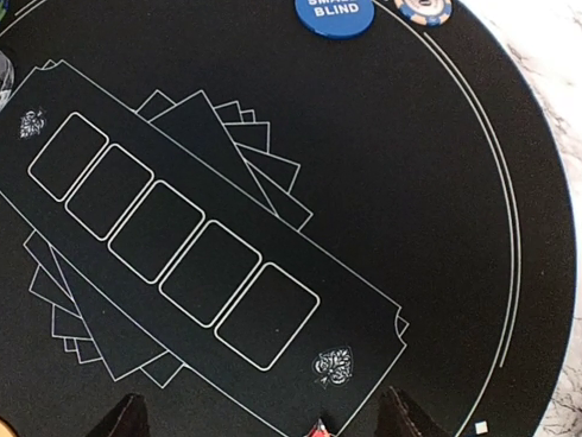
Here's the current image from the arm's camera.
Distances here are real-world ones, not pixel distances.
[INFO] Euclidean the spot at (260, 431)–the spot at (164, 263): 0.10 m
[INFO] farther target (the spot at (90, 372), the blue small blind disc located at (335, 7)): The blue small blind disc located at (335, 7)
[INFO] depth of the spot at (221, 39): 0.22 m
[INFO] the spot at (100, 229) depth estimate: 0.20 m
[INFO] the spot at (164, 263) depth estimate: 0.20 m
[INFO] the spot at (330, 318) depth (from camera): 0.20 m
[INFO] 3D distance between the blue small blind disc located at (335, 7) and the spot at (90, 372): 0.25 m
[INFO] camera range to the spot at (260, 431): 0.19 m
